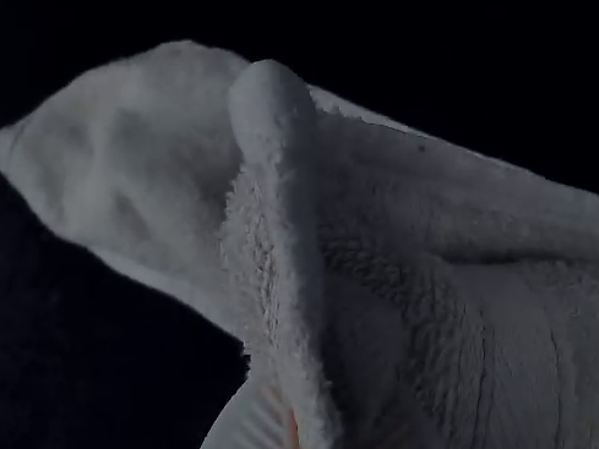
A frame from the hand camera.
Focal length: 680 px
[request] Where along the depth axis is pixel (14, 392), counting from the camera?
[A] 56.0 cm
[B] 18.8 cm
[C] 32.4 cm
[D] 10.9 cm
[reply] C
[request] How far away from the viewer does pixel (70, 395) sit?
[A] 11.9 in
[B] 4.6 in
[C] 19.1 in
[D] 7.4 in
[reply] A
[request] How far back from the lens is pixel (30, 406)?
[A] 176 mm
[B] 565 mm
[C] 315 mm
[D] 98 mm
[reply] C
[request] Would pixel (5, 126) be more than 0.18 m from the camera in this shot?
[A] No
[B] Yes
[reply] B
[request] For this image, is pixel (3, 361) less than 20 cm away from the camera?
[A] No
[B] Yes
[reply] A
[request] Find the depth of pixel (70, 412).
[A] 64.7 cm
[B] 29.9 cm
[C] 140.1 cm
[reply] B
